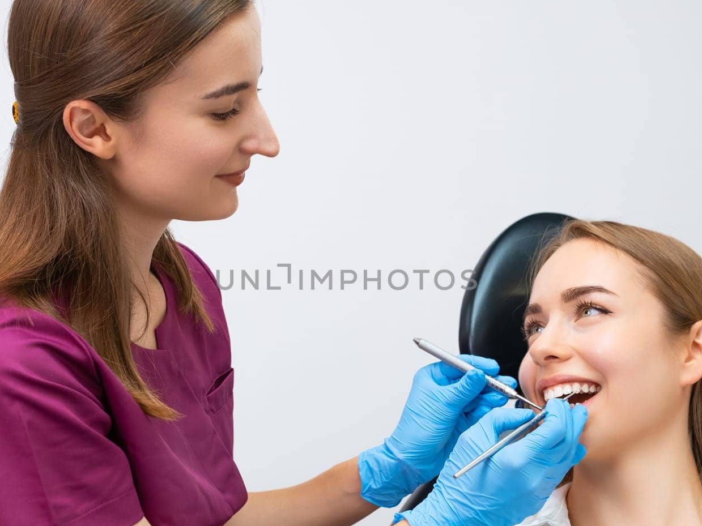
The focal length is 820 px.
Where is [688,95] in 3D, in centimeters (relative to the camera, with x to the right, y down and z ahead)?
(92, -45, 223)

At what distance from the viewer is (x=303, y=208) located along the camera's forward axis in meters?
2.25

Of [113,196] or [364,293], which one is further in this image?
[364,293]

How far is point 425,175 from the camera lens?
2.23 meters

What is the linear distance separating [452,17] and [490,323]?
3.55ft

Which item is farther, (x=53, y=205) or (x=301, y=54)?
(x=301, y=54)

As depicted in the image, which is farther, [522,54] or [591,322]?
[522,54]

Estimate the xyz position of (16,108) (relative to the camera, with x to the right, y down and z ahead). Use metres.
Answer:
(-0.44, -0.20, 1.08)

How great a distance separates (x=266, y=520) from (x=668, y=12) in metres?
1.73

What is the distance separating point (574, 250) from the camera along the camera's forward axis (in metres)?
1.33

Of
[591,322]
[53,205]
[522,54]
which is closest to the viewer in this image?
[53,205]

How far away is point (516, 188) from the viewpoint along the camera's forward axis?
224cm

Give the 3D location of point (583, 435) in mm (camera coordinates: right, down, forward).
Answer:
(342, 254, 1198)

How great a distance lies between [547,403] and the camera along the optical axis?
1.12m

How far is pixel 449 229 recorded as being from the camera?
2.24 m

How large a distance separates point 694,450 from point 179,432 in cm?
83

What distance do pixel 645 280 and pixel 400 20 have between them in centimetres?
123

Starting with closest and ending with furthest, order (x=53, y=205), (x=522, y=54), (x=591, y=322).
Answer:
1. (x=53, y=205)
2. (x=591, y=322)
3. (x=522, y=54)

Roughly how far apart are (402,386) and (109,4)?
1484 millimetres

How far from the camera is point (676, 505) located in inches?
48.8

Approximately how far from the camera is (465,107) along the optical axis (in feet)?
7.33

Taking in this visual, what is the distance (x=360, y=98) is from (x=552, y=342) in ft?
3.90

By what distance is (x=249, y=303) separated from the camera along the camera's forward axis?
2250mm
